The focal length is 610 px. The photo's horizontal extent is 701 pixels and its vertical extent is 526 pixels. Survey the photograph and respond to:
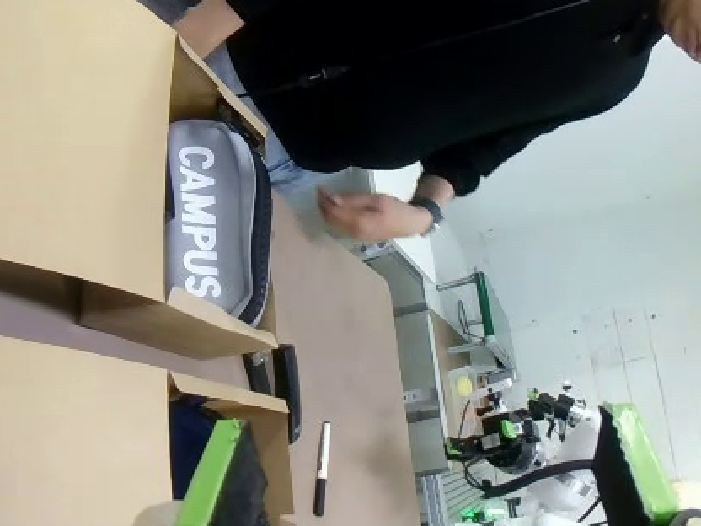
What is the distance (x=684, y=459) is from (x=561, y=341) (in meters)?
1.00

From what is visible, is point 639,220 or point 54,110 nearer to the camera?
point 54,110

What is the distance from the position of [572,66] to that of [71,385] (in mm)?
676

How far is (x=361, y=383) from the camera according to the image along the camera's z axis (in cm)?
101.7

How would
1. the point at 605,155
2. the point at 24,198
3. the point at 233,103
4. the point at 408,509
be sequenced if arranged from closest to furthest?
1. the point at 24,198
2. the point at 233,103
3. the point at 408,509
4. the point at 605,155

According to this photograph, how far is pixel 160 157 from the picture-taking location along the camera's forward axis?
1.450 ft

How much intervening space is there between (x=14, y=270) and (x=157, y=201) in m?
0.12

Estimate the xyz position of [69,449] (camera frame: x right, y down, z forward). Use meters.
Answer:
(-0.162, 0.105, 0.314)

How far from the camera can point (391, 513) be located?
100.4cm

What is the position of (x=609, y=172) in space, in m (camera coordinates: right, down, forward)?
(1.471, -0.521, 3.255)

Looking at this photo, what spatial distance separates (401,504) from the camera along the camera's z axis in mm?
1062

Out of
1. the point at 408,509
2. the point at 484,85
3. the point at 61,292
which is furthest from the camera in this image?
the point at 408,509

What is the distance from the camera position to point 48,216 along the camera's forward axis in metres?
0.35

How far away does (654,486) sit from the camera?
99 mm

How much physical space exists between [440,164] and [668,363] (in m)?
2.81

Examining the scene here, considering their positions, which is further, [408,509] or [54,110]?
[408,509]

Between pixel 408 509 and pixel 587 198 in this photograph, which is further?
pixel 587 198

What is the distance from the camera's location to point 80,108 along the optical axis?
0.39m

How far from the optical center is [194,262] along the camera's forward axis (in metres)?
0.50

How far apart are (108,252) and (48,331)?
3.40 inches

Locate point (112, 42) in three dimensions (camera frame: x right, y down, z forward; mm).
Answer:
(-184, -164, 421)

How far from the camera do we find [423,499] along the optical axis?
197.3cm

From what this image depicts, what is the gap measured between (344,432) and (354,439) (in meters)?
0.04
